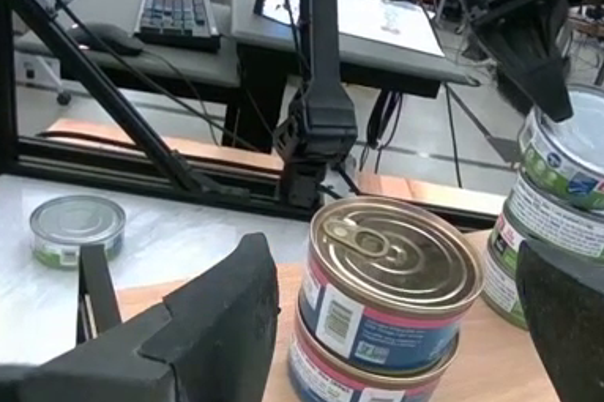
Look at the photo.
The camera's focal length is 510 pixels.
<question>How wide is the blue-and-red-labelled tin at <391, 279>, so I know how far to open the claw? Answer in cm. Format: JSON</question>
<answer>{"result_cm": 7.5}</answer>
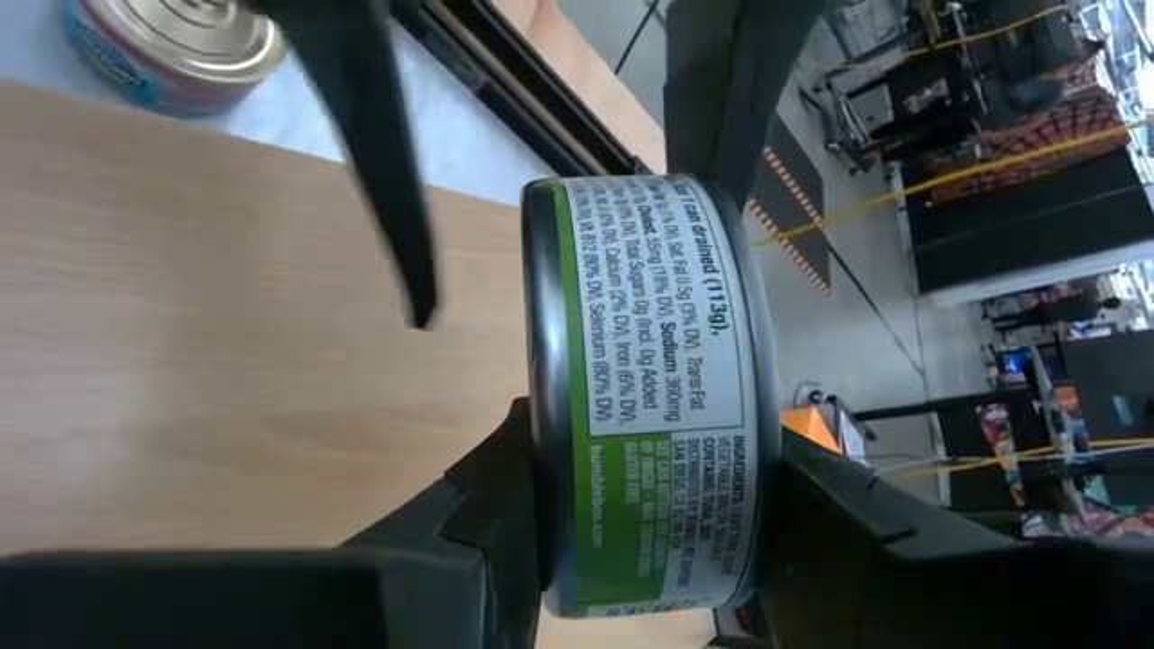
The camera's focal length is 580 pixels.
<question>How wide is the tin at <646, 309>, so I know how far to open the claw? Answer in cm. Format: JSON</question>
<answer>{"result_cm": 3.5}</answer>
